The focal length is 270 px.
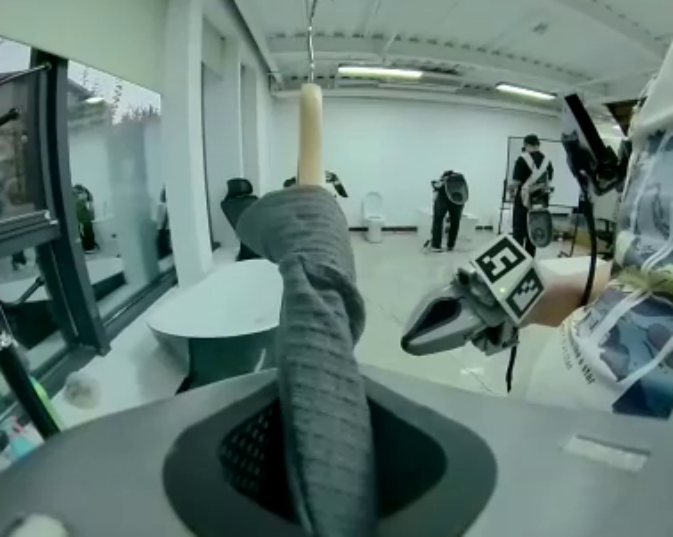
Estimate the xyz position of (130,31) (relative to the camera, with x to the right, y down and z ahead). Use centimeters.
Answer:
(-108.0, -122.3, 85.2)

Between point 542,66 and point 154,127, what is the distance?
5013mm

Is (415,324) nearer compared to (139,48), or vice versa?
(415,324)

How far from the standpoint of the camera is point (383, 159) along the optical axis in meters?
4.35

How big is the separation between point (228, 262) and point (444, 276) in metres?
2.32

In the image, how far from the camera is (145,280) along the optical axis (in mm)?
1547

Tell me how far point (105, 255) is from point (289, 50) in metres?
3.11

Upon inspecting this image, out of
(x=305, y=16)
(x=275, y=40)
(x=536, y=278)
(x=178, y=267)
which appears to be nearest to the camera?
(x=536, y=278)

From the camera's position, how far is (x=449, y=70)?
3.45 m

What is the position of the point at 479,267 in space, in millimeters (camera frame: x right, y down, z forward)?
(180, 2, 318)

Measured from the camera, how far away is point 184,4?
1092mm

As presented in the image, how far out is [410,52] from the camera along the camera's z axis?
2.70 m

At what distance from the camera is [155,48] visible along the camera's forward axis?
1100 millimetres

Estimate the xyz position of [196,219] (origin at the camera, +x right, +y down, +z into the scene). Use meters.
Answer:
(-0.916, -0.308, 1.606)

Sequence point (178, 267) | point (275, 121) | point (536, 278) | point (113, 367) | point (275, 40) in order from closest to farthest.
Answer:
1. point (536, 278)
2. point (113, 367)
3. point (178, 267)
4. point (275, 40)
5. point (275, 121)

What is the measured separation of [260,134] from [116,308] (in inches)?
108.73

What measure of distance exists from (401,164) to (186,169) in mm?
3795

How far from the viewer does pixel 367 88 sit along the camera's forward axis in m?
3.85

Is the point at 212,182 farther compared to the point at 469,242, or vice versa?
the point at 469,242

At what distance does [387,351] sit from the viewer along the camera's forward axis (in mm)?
1827

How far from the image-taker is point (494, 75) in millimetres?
3360

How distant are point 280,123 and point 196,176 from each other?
3046mm

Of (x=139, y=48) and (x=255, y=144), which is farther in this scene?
(x=255, y=144)
